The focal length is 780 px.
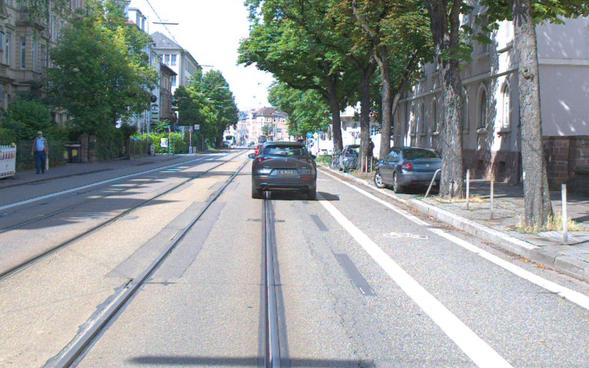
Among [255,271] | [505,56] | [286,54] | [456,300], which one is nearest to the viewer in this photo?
[456,300]

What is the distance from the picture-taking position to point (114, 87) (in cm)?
5832

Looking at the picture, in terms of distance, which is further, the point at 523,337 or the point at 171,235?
the point at 171,235

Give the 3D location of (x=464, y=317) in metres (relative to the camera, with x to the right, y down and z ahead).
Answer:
(1.56, 1.17, 7.27)

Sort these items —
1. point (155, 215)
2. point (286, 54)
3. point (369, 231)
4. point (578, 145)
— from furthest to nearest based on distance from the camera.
point (286, 54) > point (578, 145) > point (155, 215) > point (369, 231)

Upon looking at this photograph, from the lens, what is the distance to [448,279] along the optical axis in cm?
956

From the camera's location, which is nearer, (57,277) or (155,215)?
(57,277)

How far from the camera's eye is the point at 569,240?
41.4ft

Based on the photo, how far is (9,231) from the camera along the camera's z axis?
43.8 feet

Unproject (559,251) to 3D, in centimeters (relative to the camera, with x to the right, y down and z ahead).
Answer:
(379, 92, 1128)

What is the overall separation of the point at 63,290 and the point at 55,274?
40.5 inches

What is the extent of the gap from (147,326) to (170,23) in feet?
149

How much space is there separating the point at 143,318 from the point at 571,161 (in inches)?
747

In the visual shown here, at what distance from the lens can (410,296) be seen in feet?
26.8

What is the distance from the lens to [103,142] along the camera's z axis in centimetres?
5361

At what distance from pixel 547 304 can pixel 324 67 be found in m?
43.3

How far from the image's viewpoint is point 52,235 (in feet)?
41.9

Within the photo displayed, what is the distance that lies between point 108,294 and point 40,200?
517 inches

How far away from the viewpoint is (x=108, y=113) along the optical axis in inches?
2062

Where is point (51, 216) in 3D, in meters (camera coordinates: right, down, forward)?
(-5.04, 0.64, 16.17)

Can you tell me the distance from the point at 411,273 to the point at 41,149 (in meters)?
26.8

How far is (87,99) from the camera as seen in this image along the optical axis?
167 ft

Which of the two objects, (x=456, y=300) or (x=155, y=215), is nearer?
(x=456, y=300)
